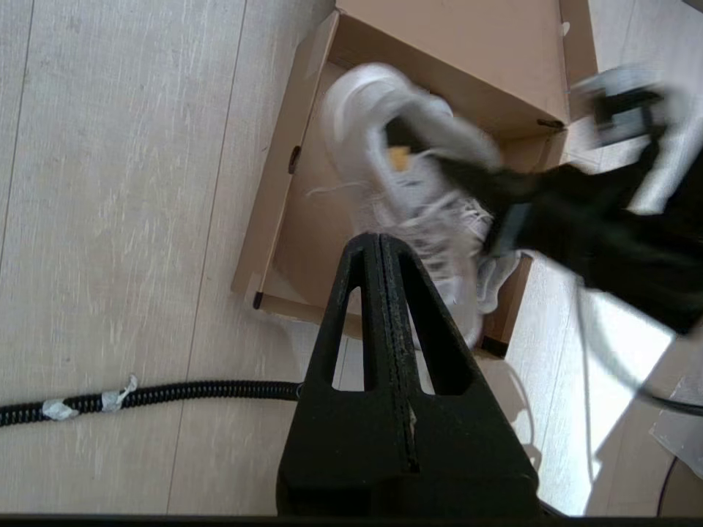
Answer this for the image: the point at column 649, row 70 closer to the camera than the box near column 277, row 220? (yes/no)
no

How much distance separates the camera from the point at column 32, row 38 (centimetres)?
46.7 centimetres

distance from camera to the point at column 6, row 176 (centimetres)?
47.2 centimetres

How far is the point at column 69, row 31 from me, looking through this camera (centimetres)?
47.9 centimetres

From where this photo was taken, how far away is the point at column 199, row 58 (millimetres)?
535 millimetres

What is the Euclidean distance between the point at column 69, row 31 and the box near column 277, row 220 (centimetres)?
29.0 centimetres

